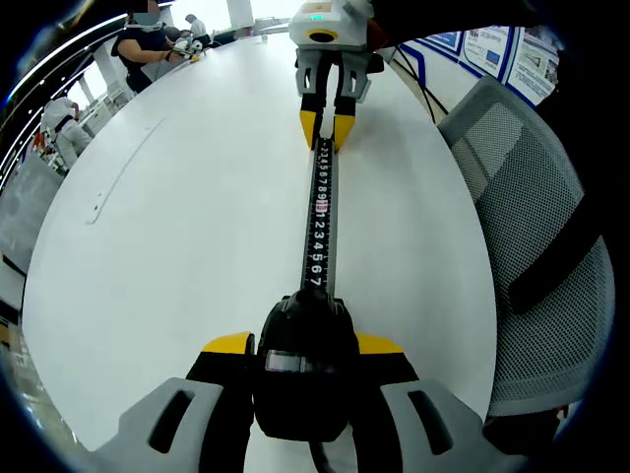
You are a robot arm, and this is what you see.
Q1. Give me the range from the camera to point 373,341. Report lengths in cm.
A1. 9.5 cm

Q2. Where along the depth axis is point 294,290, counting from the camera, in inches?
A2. 6.8 in

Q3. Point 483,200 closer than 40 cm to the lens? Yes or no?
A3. Yes

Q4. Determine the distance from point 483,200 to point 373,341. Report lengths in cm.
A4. 29.6 cm

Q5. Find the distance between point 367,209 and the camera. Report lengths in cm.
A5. 20.5 cm

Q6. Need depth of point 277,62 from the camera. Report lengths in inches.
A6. 18.4 in

